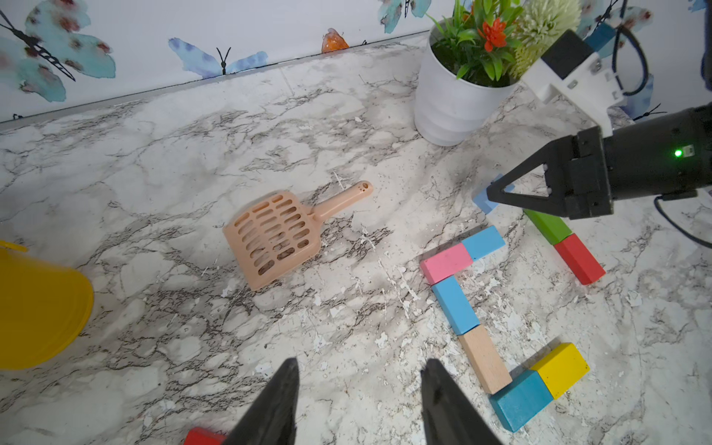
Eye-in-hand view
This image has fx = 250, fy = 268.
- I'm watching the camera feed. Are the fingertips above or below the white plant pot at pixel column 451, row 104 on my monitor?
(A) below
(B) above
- A
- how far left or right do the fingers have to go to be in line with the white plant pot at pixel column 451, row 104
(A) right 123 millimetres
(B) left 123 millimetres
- A
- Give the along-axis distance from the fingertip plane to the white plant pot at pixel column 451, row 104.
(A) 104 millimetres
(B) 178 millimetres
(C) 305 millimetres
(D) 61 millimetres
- C
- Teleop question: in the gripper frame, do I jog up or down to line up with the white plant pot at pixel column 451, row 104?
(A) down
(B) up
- B
